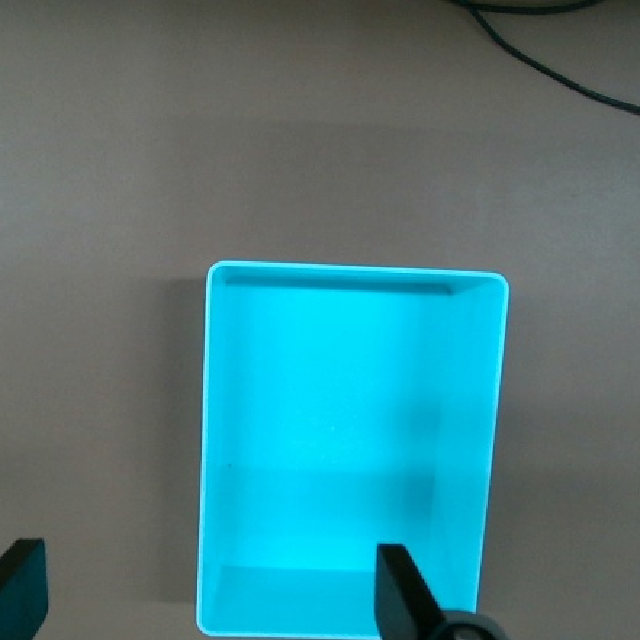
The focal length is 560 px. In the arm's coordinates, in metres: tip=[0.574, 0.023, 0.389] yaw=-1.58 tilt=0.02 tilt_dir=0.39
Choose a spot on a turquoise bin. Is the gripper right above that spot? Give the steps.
Turquoise bin: pixel (354, 376)
Going straight down, the gripper lands at: (241, 370)
Gap right in the image ≈ 0.113 m
Gap up in the image ≈ -0.007 m
Image right, in the arm's axes = (cos(yaw), sin(yaw)) = (cos(-1.58), sin(-1.58)) = (-0.009, -1.000)
Image up, in the arm's axes = (-sin(yaw), cos(yaw)) = (1.000, -0.009)
Move = gap right * image right + gap up * image up = 0.113 * (-0.009, -1.000) + (-0.007) * (1.000, -0.009) = (-0.008, -0.113) m
Target = tip + move = (0.574, 0.023) + (-0.008, -0.113) = (0.566, -0.090) m
Length of the move = sqrt((-0.008)^2 + (-0.113)^2) = 0.113 m
Lined up (within 0.02 m)? 0.113 >= 0.02, so no
